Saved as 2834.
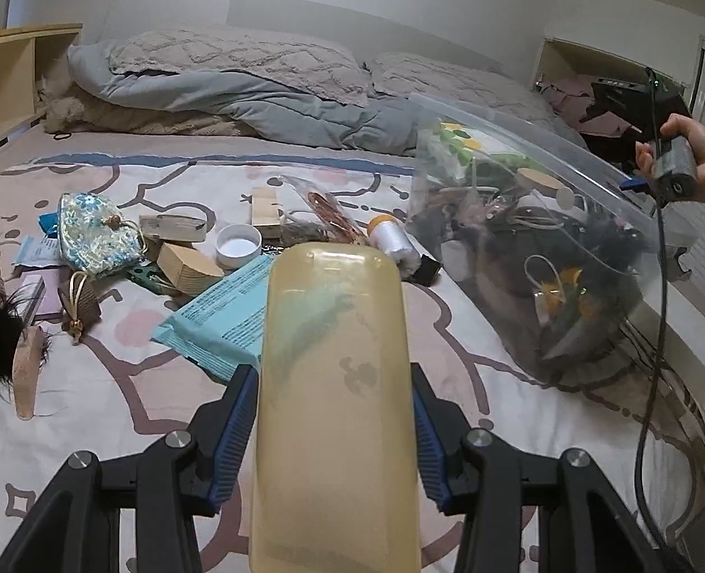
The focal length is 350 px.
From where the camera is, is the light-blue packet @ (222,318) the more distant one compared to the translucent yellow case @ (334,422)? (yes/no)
yes
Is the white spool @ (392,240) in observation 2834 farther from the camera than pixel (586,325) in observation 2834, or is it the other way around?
the white spool @ (392,240) in observation 2834
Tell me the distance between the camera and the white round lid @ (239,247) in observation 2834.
approximately 34.4 centimetres
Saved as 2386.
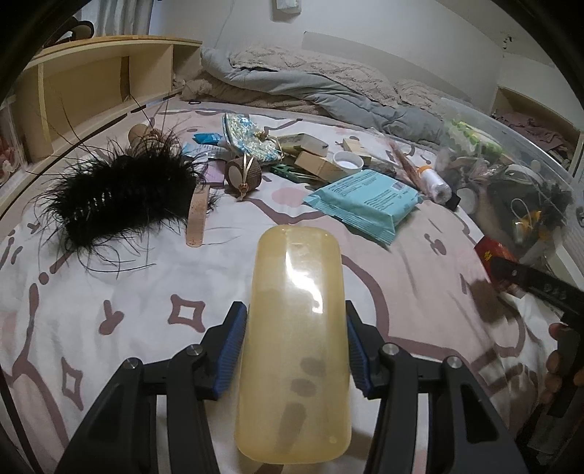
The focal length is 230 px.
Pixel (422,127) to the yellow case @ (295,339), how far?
approximately 93.9 centimetres
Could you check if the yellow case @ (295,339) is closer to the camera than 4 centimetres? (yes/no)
no
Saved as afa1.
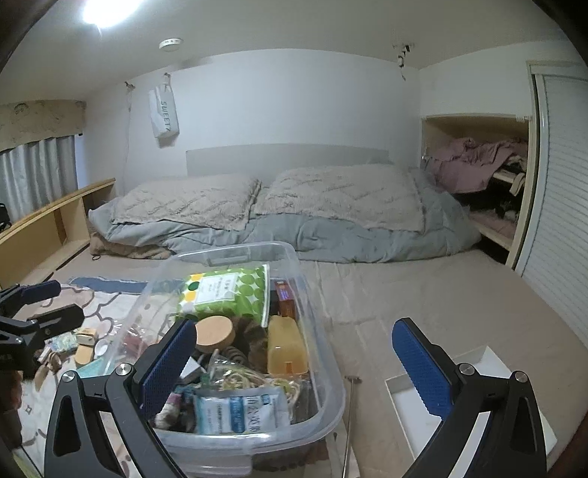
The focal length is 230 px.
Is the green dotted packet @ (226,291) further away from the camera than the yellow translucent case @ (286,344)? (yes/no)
yes
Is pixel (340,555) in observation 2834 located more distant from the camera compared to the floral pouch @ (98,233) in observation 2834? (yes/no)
no
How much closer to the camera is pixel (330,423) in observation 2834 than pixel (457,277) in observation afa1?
54.1 centimetres
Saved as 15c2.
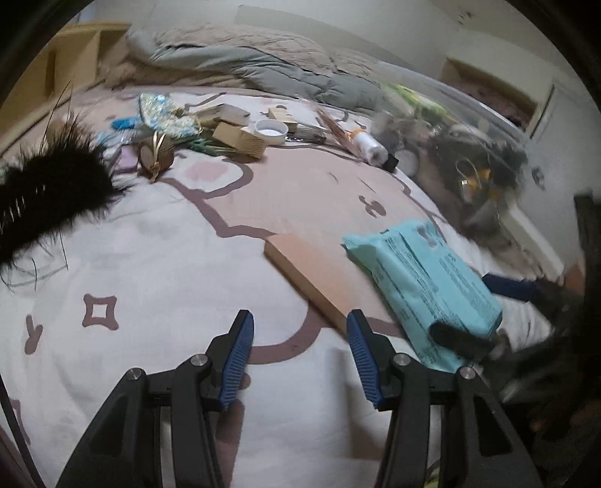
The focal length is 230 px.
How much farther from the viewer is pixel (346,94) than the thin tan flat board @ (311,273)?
approximately 54.7 centimetres
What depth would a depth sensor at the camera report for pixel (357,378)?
approximately 11.3 centimetres
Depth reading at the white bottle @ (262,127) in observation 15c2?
approximately 30.4 centimetres
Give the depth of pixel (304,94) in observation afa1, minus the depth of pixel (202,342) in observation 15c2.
97.1 centimetres
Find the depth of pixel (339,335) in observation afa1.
approximately 48.2 centimetres
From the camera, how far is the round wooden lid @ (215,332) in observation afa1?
approximately 29.4 centimetres
